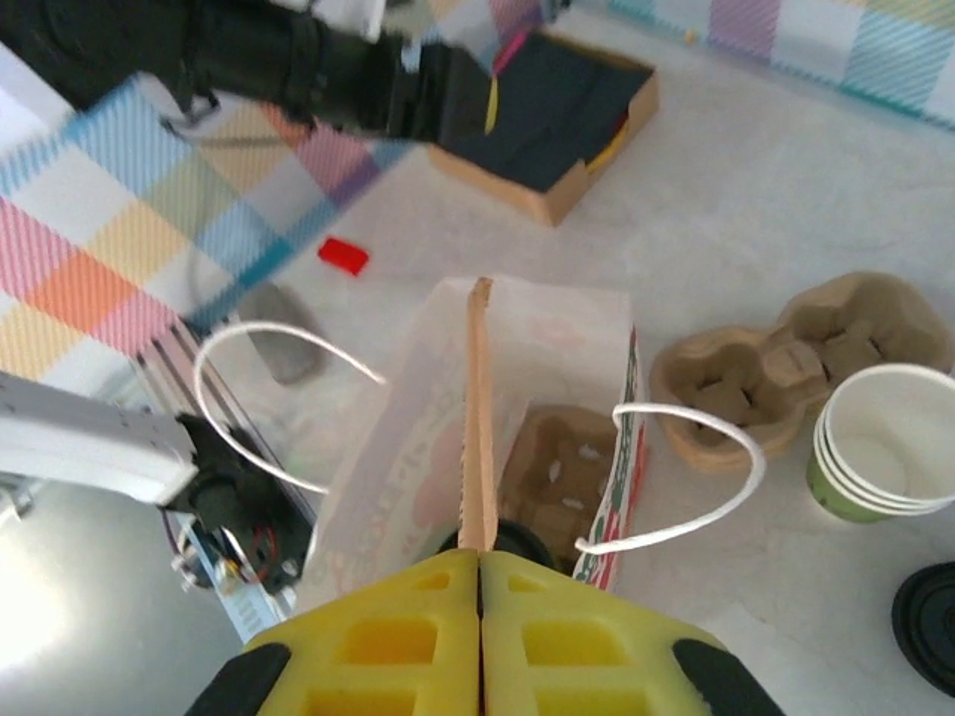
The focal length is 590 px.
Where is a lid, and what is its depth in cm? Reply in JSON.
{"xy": [922, 607], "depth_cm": 40.6}
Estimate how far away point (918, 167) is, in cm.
57.0
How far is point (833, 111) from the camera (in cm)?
62.7
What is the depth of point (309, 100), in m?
0.350
